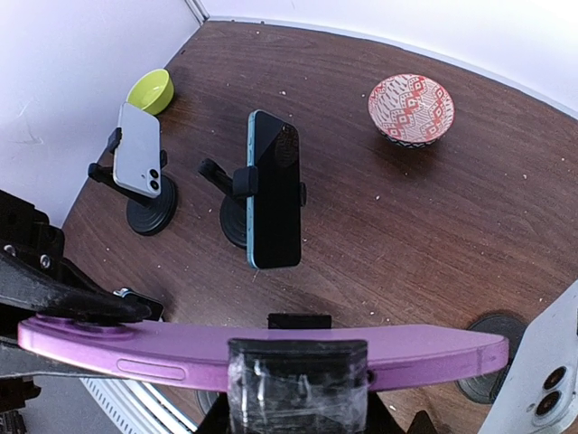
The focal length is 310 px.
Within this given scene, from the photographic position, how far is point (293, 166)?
309 mm

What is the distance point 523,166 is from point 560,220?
9.5cm

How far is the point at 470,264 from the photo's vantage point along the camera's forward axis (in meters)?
0.339

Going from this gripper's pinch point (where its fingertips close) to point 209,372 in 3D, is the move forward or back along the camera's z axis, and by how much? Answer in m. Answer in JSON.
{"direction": "back", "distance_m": 0.033}

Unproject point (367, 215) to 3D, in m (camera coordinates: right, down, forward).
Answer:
(0.098, 0.001, 0.398)

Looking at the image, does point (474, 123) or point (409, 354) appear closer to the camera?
point (409, 354)

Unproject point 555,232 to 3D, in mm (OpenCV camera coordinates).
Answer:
(360, 25, 312)

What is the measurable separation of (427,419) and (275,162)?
1.065ft

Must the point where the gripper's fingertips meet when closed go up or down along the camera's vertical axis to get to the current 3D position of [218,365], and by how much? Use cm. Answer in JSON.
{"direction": "up", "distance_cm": 2.2}

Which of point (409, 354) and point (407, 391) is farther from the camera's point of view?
point (407, 391)

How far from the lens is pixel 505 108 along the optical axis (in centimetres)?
38.7

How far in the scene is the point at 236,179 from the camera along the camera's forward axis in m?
0.263

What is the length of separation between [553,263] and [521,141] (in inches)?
7.35

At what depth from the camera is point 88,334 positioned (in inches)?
2.62

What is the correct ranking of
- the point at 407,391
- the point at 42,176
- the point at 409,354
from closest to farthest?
the point at 409,354 < the point at 407,391 < the point at 42,176

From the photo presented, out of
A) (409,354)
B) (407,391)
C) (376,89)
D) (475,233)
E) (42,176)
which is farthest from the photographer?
(42,176)

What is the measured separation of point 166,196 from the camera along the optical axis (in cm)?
48.5

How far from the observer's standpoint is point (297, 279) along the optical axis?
1.296 feet

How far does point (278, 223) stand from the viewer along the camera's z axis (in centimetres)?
28.3

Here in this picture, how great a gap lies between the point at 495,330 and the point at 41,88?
887 millimetres

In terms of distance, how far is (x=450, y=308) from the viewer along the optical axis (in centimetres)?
33.0

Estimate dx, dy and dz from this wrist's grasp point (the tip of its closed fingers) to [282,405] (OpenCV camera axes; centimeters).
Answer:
(-0.4, -1.8, -4.2)

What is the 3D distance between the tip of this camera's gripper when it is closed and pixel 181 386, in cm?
4.6

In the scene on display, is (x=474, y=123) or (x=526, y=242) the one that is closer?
(x=526, y=242)

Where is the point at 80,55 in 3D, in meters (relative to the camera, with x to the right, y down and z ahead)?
(-0.469, -0.351, 0.500)

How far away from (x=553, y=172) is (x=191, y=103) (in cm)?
65.3

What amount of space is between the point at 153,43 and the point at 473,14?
0.715 metres
